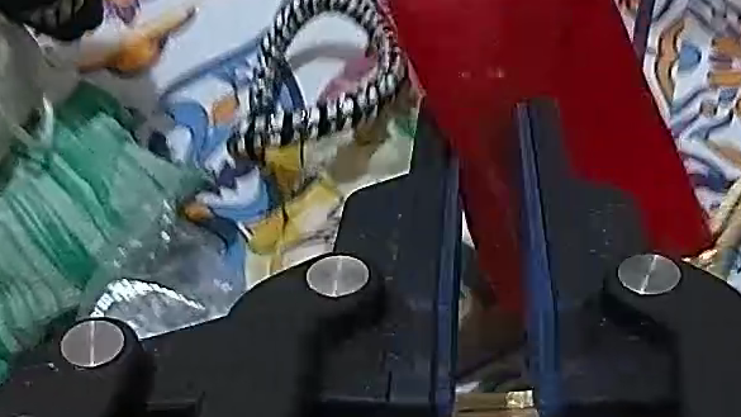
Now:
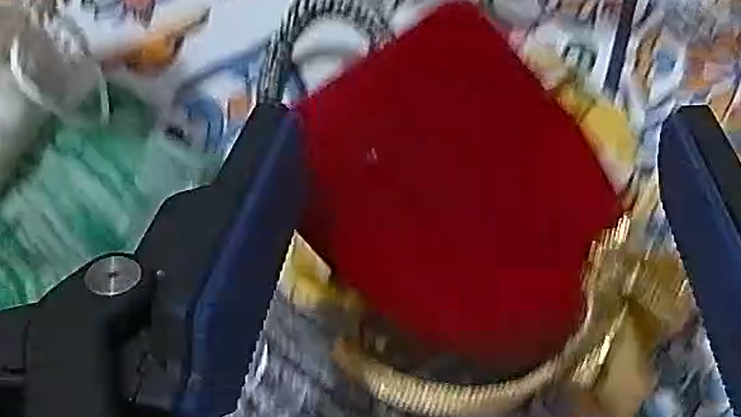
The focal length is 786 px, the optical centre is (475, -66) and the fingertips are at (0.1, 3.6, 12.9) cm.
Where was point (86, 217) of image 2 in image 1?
[55, 235]
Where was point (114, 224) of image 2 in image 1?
[87, 242]
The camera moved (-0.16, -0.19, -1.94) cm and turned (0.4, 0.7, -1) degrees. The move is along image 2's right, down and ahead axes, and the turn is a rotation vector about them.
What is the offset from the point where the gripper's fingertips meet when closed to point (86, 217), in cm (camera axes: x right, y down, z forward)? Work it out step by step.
Same point in image 1: (55, 235)
Lens distortion: too large to triangulate
Estimated depth ≈ 16.5 cm
Right of the camera ≈ -9.5 cm
Down from the camera ≈ 6.9 cm
Offset = (right, down, depth) - fingertips = (-9.5, 6.9, 16.5) - (0.1, 3.6, 12.9) = (-9.6, 3.3, 3.6) cm
Between the fingers? no
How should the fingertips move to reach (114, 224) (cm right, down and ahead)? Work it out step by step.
Same point in image 1: (87, 242)
Lens distortion: too large to triangulate
Estimated depth ≈ 16.5 cm
Right of the camera ≈ -8.7 cm
Down from the camera ≈ 7.0 cm
Offset = (right, down, depth) - fingertips = (-8.7, 7.0, 16.5) - (0.1, 3.6, 12.9) = (-8.8, 3.4, 3.6) cm
Between the fingers? no
